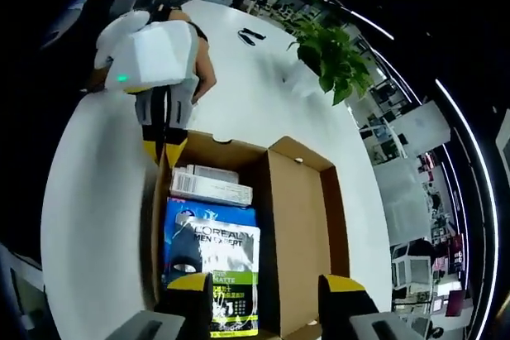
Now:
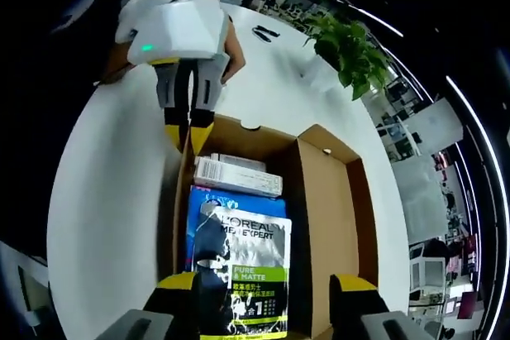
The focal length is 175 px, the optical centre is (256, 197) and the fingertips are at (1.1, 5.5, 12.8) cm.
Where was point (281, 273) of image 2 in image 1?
[250, 276]
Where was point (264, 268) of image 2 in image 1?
[234, 272]
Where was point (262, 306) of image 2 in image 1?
[233, 306]
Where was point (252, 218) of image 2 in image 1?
[222, 227]
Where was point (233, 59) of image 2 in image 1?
[204, 80]
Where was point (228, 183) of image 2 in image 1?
[200, 195]
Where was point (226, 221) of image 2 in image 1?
[198, 230]
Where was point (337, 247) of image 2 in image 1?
[306, 252]
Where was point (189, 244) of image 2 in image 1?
[167, 250]
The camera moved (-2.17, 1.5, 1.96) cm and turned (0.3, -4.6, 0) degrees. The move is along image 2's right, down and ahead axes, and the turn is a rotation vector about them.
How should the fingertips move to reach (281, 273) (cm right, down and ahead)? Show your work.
Match in image 1: (250, 276)
Lens distortion: too large to triangulate
Estimated depth ≈ 20.4 cm
Right of the camera ≈ 3.2 cm
Down from the camera ≈ 9.5 cm
Offset = (right, down, depth) - fingertips = (3.2, 9.5, 20.4) - (1.1, 5.5, 12.8) = (2.1, 4.0, 7.6) cm
Between the fingers? no
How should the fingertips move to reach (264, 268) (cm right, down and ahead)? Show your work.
Match in image 1: (234, 272)
Lens distortion: too large to triangulate
Estimated depth ≈ 19.7 cm
Right of the camera ≈ 1.0 cm
Down from the camera ≈ 8.4 cm
Offset = (right, down, depth) - fingertips = (1.0, 8.4, 19.7) - (1.1, 5.5, 12.8) = (-0.1, 2.9, 6.9) cm
Between the fingers? no
